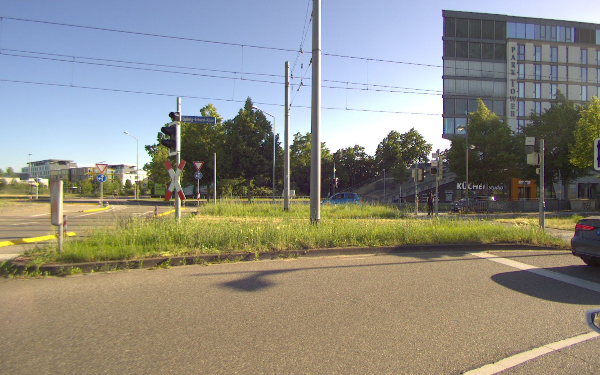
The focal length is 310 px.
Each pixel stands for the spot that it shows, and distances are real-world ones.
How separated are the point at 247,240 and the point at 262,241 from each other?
345mm

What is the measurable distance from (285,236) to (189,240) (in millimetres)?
2058

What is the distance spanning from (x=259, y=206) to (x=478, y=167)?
2699 cm

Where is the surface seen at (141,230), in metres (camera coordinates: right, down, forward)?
(-3.41, 0.83, 6.51)

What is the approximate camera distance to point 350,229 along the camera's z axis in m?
7.46

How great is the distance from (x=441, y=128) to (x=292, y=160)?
35.6m

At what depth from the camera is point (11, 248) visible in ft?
20.2

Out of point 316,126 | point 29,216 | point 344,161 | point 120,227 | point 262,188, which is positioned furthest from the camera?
point 344,161

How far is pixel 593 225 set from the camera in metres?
5.27

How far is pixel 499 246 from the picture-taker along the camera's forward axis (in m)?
7.75

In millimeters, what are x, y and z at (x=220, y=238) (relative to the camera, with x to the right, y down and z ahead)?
(-1736, 997, 6547)

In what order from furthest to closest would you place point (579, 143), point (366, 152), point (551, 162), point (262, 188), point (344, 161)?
point (366, 152) → point (344, 161) → point (262, 188) → point (551, 162) → point (579, 143)

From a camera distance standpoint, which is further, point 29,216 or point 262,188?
point 262,188

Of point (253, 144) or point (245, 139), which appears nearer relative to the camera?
point (245, 139)

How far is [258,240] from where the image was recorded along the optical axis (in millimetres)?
6618

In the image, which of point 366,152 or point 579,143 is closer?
point 579,143

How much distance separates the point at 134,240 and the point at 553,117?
43.1 metres

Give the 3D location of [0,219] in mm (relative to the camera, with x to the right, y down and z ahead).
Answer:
(-10999, 1027, 11215)

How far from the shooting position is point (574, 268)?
19.2ft

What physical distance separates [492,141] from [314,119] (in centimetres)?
3063

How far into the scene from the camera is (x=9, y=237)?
728 cm

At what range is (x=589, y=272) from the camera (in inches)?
218

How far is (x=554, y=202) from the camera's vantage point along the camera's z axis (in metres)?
23.0
